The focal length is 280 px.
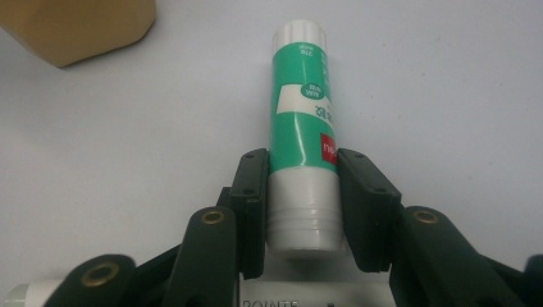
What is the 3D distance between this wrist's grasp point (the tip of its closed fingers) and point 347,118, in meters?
0.037

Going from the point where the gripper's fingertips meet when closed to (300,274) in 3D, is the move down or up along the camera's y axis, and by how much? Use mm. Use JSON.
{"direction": "down", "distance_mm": 34}

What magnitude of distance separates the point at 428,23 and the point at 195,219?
0.165 m

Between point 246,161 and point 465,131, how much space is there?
10.3 cm

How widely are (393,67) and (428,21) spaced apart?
44 millimetres

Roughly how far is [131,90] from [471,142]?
0.159 m

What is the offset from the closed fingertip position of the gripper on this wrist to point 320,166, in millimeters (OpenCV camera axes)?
(5, -3, -33)

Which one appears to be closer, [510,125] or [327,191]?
[327,191]

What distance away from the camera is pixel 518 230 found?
10.4cm

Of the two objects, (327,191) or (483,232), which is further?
(483,232)

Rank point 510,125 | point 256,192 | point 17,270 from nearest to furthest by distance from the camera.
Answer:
point 256,192 → point 17,270 → point 510,125

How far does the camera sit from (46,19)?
0.117 metres

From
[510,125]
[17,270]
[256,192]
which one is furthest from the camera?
[510,125]

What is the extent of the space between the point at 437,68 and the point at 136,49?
6.16 inches

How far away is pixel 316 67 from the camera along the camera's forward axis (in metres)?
0.098

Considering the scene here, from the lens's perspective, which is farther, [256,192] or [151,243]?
[151,243]

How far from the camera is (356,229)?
72mm

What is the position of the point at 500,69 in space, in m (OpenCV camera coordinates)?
(0.116, -0.043, 0.140)

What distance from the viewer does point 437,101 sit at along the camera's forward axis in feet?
0.430

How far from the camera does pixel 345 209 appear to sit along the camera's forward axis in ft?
0.255

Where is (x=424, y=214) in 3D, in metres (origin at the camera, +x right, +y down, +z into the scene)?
(0.036, 0.014, 0.065)

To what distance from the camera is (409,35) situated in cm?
15.1

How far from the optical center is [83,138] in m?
0.122

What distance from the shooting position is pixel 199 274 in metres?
0.049

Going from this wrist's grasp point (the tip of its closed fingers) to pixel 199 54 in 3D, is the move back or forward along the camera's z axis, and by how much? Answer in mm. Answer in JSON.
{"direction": "forward", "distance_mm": 33}

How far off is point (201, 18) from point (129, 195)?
4.17 inches

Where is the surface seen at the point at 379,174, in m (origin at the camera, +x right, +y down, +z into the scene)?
(0.029, 0.006, 0.074)
